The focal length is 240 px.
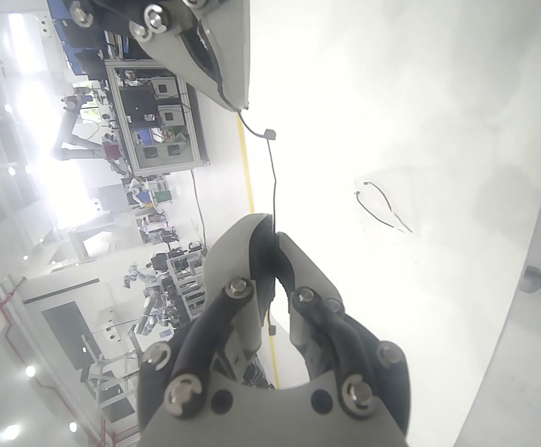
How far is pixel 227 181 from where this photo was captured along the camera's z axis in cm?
284.5

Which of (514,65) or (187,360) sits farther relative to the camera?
(514,65)

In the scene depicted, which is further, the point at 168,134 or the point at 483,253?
the point at 168,134

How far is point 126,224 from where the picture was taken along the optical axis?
6080 millimetres

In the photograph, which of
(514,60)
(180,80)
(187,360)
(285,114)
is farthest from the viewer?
(180,80)

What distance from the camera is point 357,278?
0.404 metres

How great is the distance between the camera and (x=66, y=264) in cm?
542.9

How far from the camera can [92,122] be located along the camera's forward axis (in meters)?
3.723

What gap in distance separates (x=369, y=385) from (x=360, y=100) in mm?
349

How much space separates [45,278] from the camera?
16.861ft

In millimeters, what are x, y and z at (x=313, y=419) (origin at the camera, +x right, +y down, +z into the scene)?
(11, 48, 54)

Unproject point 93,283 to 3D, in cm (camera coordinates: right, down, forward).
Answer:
(-429.0, 144.5, 557.7)

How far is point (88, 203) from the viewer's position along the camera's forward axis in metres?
5.692

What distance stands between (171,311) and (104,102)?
3.099 metres

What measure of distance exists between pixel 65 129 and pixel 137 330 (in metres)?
3.006

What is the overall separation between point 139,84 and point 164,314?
10.576 feet

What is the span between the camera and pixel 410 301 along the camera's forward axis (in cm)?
31.9

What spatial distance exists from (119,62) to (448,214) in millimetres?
3433

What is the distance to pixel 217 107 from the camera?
2572mm

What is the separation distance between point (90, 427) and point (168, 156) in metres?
6.671

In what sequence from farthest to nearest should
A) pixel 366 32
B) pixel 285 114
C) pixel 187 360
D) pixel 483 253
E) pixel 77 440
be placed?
pixel 77 440 → pixel 285 114 → pixel 366 32 → pixel 483 253 → pixel 187 360

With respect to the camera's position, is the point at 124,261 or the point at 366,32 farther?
the point at 124,261

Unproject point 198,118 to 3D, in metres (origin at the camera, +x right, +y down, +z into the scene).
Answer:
(-0.955, -1.387, 3.212)
